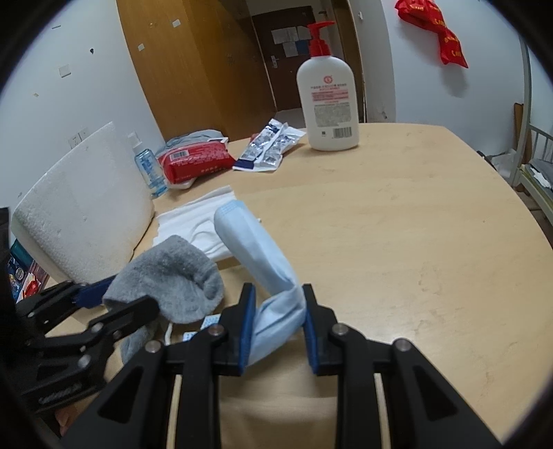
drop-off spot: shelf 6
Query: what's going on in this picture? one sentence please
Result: a black gripper is holding a light blue cloth-like item over a wooden table, with a grey cloth, a pump bottle and some packets around it.
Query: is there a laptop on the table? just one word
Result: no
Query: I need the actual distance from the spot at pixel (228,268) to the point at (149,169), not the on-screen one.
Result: 27.4 centimetres
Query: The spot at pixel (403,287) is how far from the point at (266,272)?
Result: 10.5 centimetres
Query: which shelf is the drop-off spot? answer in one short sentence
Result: the drop-off spot is shelf 6.
